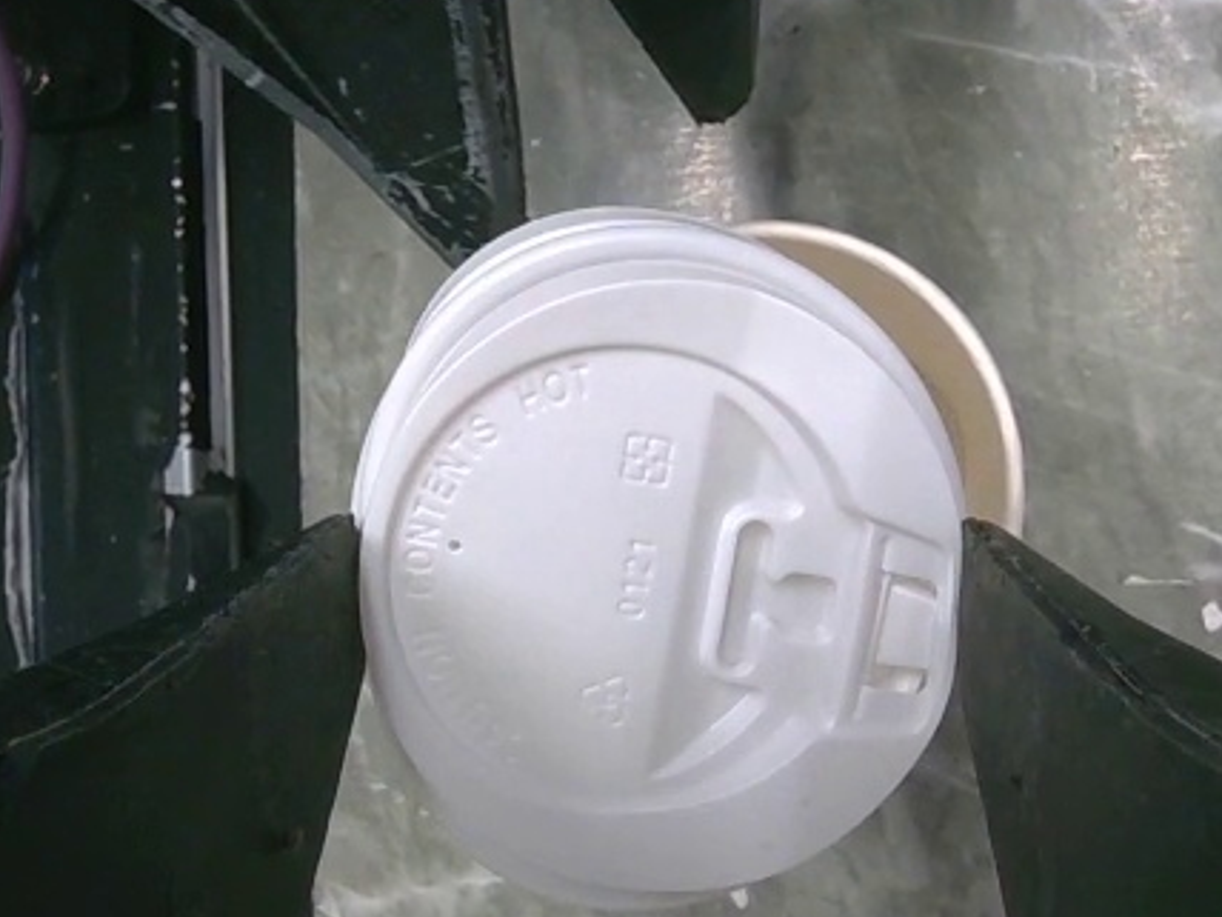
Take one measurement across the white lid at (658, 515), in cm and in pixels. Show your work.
Real span ≈ 8.7 cm
Edges: (658, 218), (658, 901)
Apparent span = 901 − 218 = 683 px
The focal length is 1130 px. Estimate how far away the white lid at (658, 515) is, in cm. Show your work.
Distance = focal length × real span ÷ apparent span = 1130 × 8.7 ÷ 683 = 14.4 cm
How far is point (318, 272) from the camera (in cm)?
34.1
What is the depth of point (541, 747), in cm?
14.1
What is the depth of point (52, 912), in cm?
7.5
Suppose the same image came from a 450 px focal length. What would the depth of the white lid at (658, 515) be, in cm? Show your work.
Distance = focal length × real span ÷ apparent span = 450 × 8.7 ÷ 683 = 5.7 cm
